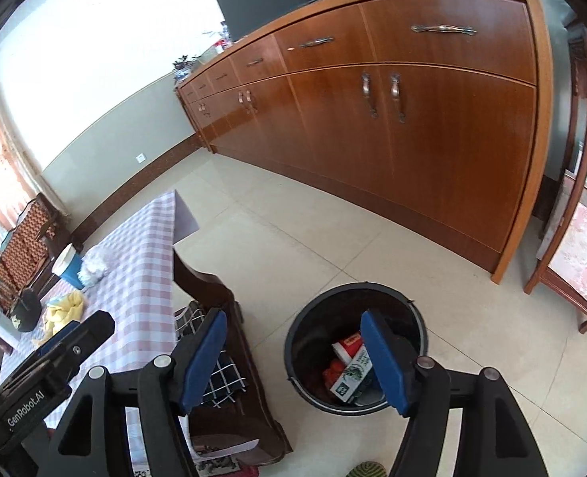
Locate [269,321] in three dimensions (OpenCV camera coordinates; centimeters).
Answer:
(-7.6, 26.0, 73.2)

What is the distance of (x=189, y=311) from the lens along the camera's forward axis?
2.254ft

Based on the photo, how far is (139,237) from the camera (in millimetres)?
402

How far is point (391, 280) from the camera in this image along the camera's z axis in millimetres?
696

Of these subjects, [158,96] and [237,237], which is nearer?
[237,237]

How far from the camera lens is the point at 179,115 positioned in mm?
2221

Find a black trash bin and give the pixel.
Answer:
(353, 287)

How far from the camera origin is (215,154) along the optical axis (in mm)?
2135

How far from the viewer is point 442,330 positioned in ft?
1.741

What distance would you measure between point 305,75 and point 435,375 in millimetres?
845

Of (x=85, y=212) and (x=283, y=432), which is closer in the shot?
(x=283, y=432)

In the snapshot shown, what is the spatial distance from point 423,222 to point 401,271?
0.585ft

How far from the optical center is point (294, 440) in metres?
0.448

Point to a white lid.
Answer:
(63,263)

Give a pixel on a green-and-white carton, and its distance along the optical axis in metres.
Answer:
(351, 376), 0.449 metres

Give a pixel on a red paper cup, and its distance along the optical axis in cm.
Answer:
(348, 342), 50.6 cm

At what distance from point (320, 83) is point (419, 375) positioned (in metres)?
0.794

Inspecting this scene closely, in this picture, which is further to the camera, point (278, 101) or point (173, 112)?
point (173, 112)

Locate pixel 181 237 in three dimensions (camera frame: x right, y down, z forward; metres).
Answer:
(-0.291, -0.004, 0.594)

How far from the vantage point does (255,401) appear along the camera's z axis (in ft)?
1.522

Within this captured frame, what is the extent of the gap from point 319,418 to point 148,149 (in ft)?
9.069

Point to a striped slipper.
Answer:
[364,476]

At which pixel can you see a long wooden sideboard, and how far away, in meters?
(409,132), 0.541 meters
